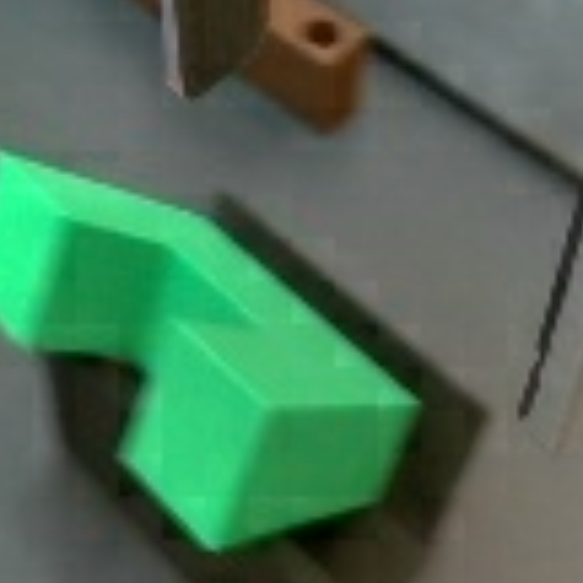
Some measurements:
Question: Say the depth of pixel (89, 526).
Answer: 0.279 m

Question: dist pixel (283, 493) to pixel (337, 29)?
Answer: 0.231 m

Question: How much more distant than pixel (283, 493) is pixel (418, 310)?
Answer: 0.131 m

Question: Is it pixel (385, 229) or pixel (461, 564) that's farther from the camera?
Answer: pixel (385, 229)

